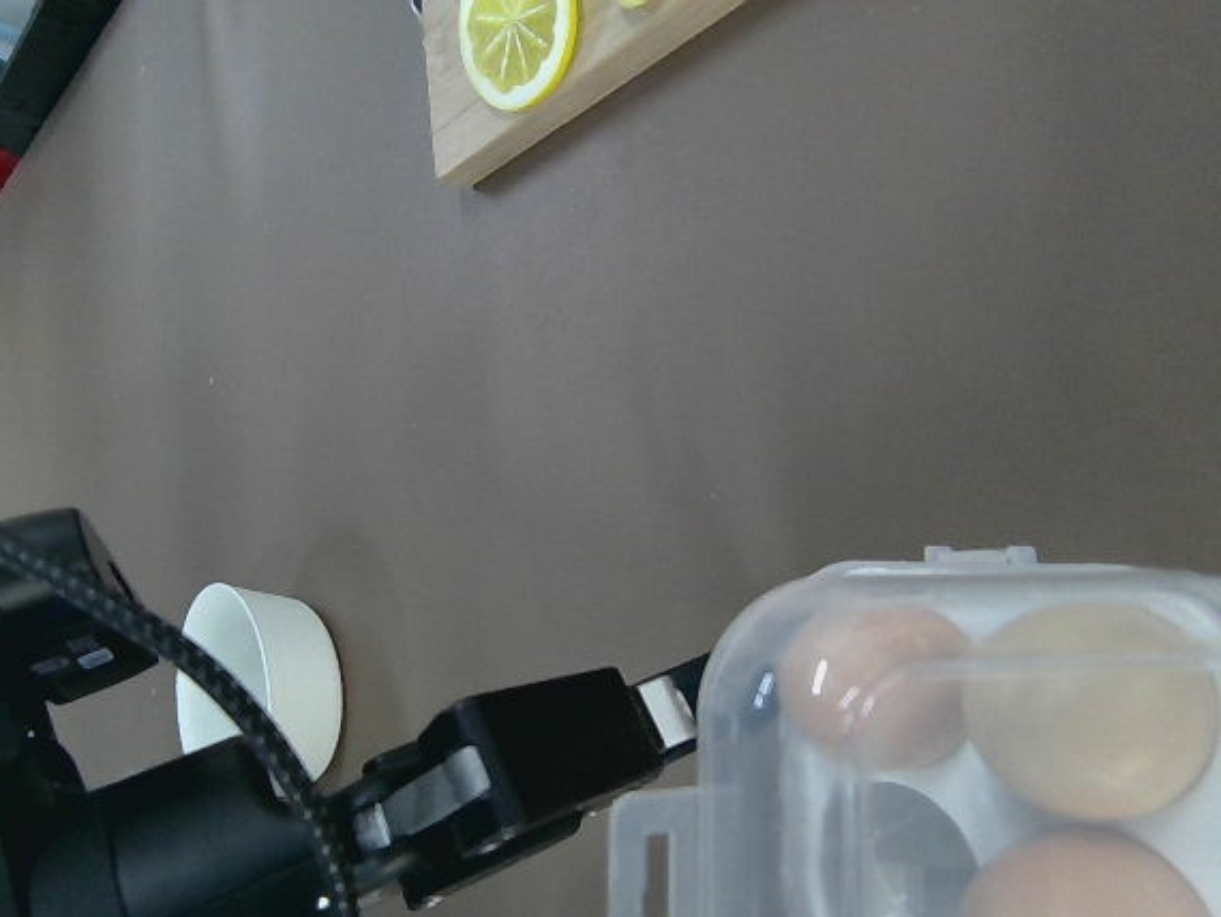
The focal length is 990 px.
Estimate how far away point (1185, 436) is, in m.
0.213
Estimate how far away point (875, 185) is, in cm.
27.2
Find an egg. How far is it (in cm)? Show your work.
Pixel: (1089, 705)
Endpoints: (1091, 603), (1091, 819)
Size in pixels = 819 − 603 = 216 px
Physical size ≈ 4.0 cm
Distance from the camera = focal length × physical size ÷ size in pixels = 990 × 4.0 ÷ 216 = 18.3 cm
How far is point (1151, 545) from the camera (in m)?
0.218
